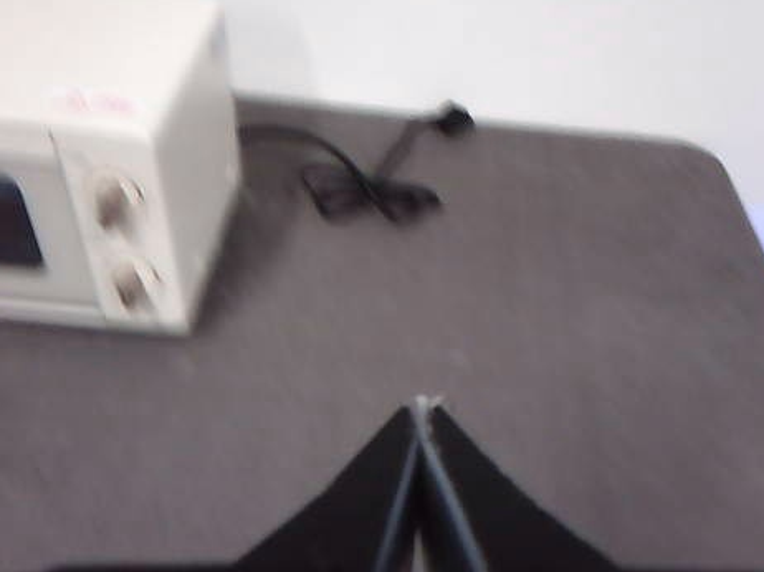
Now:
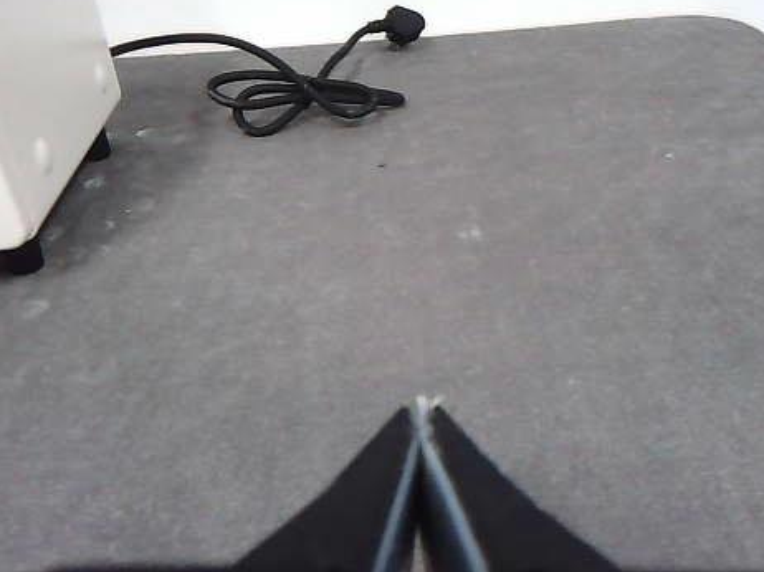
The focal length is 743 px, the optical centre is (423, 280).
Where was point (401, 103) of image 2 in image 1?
[436, 203]
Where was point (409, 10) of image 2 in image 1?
[458, 109]
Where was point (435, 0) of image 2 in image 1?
[484, 97]
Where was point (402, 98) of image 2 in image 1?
[439, 200]
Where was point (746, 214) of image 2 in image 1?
[634, 375]
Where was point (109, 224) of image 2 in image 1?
[225, 292]
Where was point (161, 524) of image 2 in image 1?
[254, 530]
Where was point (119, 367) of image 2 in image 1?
[233, 418]
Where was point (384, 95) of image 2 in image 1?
[426, 195]
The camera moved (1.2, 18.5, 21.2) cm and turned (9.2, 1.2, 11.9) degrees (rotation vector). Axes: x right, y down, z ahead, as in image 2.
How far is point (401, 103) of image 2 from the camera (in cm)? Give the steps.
In image 1: (436, 203)
Lens distortion: small
Corrected for the turn = (436, 203) rotated by (-9.2, -1.2, -11.9) degrees = (417, 322)
Parallax in y = 322 - 103 = 219 px
Pixels from centre = 322 - 280 = 42 px
Depth = (focal length * move down - pixels from centre * move ahead) / parallax = (743 * 18.5 - 42 * 21.2) / 219 = (13745.5 - 890.4) / 219 = 12855.1 / 219 = 58.7 cm
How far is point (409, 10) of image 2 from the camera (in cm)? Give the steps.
In image 1: (458, 109)
Lens distortion: small
Corrected for the turn = (458, 109) rotated by (-9.2, -1.2, -11.9) degrees = (419, 229)
Parallax in y = 229 - 10 = 219 px
Pixels from centre = 229 - 280 = -51 px
Depth = (focal length * move down - pixels from centre * move ahead) / parallax = (743 * 18.5 - (-51) * 21.2) / 219 = (13745.5 - (-1081.2)) / 219 = 14826.7 / 219 = 67.7 cm
